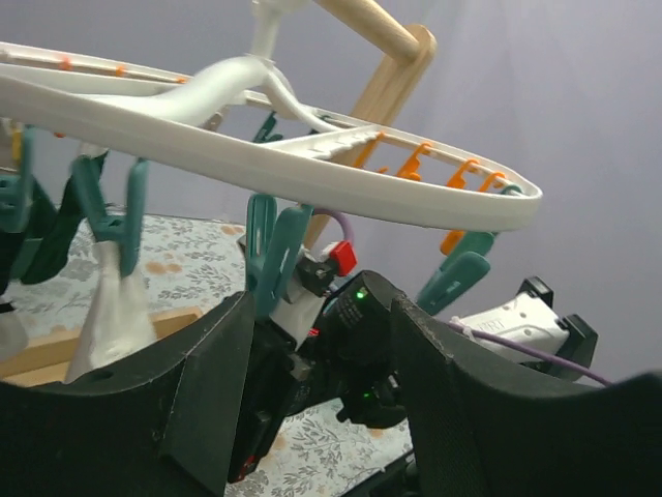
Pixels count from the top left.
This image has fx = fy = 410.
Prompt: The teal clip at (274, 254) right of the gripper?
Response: No.

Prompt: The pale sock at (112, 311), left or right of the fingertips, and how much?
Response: Left: 3.5 inches.

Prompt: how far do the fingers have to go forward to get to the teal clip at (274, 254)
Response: 2.5 inches.

